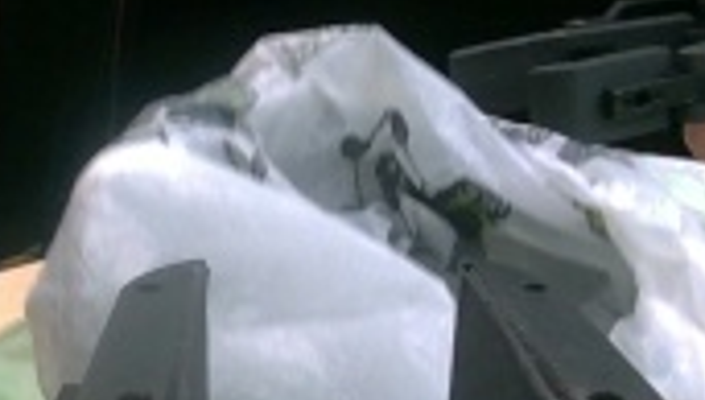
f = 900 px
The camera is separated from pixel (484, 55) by 11.9 inches.
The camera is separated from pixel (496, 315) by 3.8 inches.
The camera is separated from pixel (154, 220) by 6.2 inches.
